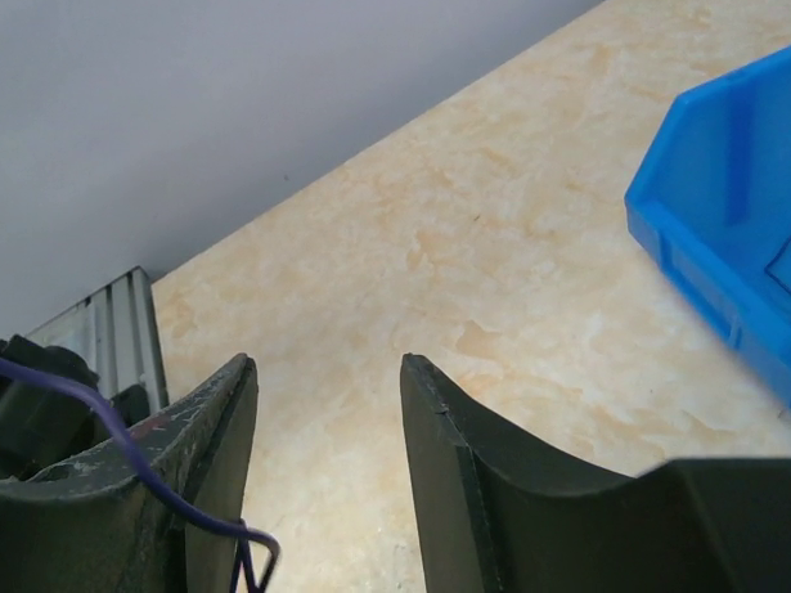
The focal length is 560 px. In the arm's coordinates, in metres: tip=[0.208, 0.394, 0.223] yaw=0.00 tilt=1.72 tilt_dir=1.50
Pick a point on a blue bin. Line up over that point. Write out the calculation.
Blue bin: at (760, 193)
Spot straight below the gripper: below the image
Error right in the image ~ 0.225 m
Error up in the image ~ 0.205 m
Image right, in the arm's axes = (cos(yaw), sin(yaw)) = (cos(0.00), sin(0.00)) = (1.000, 0.000)
Image up, in the arm's axes = (-sin(yaw), cos(yaw)) = (0.000, 1.000)
Move = error right * image right + error up * image up = 0.225 * (1.000, 0.000) + 0.205 * (0.000, 1.000) = (0.225, 0.205) m
New position = tip + move = (0.208, 0.394) + (0.225, 0.205) = (0.433, 0.599) m
Distance to move = sqrt(0.225**2 + 0.205**2) = 0.304 m
Lined up before the move (within 0.02 m)? 0.304 >= 0.02, so no
